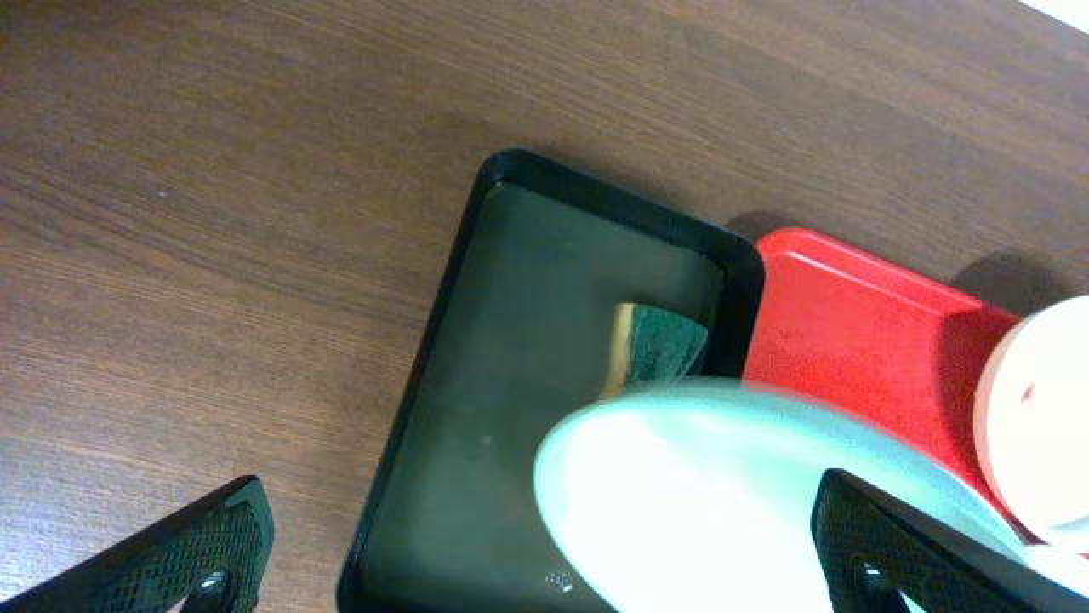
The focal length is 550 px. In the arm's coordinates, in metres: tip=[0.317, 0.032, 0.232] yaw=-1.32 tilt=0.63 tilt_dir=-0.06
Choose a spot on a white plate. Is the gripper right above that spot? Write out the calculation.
White plate: at (678, 470)
Spot straight below the gripper: (454, 417)
Offset right in the picture ≈ 0.065 m
Offset up in the picture ≈ -0.007 m
Picture right, in the arm's axes = (cos(yaw), sin(yaw)) = (cos(-1.32), sin(-1.32)) = (0.248, -0.969)
Picture up, in the arm's axes = (-sin(yaw), cos(yaw)) = (0.969, 0.248)
Move = offset right · picture right + offset up · picture up = 0.065 · (0.248, -0.969) + (-0.007) · (0.969, 0.248) = (0.009, -0.065) m
New position = tip + move = (0.317, 0.032) + (0.009, -0.065) = (0.326, -0.033) m
Length of the move = √(0.009² + (-0.065)²) = 0.066 m
Lined up (within 0.02 m)? 0.066 ≥ 0.02, so no
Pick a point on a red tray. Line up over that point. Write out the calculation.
Red tray: at (875, 339)
Spot straight below the gripper: (454, 417)
Offset right in the picture ≈ 0.304 m
Offset up in the picture ≈ 0.056 m
Picture right, in the arm's axes = (cos(yaw), sin(yaw)) = (cos(-1.32), sin(-1.32)) = (0.248, -0.969)
Picture up, in the arm's axes = (-sin(yaw), cos(yaw)) = (0.969, 0.248)
Move = offset right · picture right + offset up · picture up = 0.304 · (0.248, -0.969) + 0.056 · (0.969, 0.248) = (0.130, -0.281) m
New position = tip + move = (0.317, 0.032) + (0.130, -0.281) = (0.447, -0.249) m
Length of the move = √(0.130² + (-0.281)²) = 0.310 m
Lined up to begin with (within 0.02 m)? 0.310 ≥ 0.02, so no
